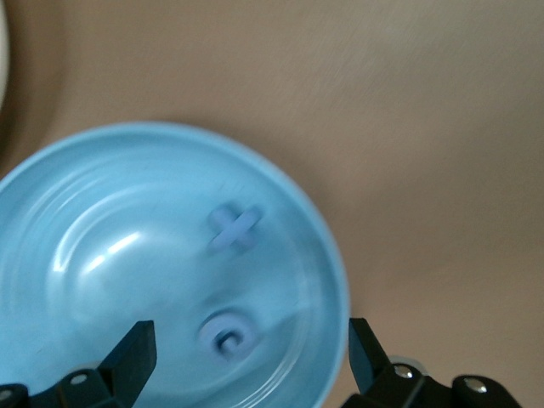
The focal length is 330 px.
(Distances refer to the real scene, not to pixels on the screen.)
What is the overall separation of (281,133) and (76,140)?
4.02 inches

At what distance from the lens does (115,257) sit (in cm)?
18.6

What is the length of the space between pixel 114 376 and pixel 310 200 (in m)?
0.12

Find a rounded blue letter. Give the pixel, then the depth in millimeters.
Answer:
(227,334), 191 millimeters

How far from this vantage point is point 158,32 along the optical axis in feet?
0.57

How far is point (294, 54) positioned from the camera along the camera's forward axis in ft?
0.58

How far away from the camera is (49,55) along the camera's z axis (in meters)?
0.17

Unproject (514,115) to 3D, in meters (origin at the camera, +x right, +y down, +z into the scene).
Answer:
(0.137, -0.051, 0.185)

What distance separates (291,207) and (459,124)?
108 mm

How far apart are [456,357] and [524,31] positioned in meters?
0.20

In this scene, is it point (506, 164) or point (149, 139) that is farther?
point (506, 164)

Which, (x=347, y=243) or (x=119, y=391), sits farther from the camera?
(x=347, y=243)

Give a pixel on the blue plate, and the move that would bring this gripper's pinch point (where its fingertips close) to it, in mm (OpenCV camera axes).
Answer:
(51, 212), offset (-109, -56, 11)

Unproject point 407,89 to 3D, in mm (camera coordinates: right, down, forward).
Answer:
(74, -64, 182)

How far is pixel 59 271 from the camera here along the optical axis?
0.607ft

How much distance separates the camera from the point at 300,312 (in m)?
0.19

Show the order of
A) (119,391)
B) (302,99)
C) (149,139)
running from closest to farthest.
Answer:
(119,391), (149,139), (302,99)

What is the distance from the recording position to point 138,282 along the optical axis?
0.19 metres

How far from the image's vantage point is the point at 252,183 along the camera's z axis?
0.570ft
